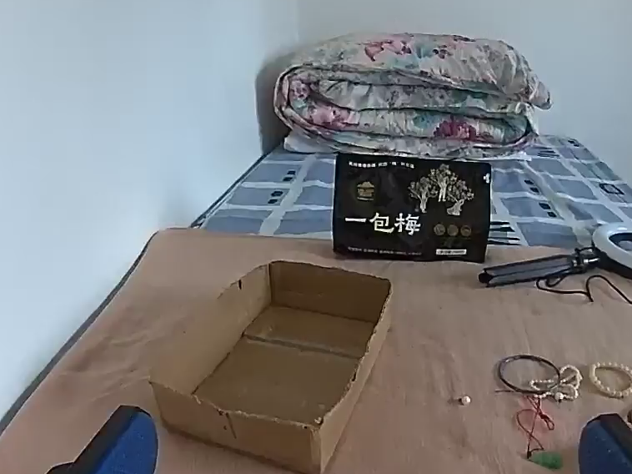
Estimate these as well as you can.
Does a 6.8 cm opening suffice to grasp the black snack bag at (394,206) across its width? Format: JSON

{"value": false}

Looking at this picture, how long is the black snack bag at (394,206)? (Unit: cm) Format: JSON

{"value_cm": 23.4}

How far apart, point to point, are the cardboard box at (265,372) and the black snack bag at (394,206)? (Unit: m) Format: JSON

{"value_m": 0.339}

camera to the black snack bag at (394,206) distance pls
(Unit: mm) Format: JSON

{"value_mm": 758}

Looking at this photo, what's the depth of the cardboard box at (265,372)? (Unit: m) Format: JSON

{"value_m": 0.529}

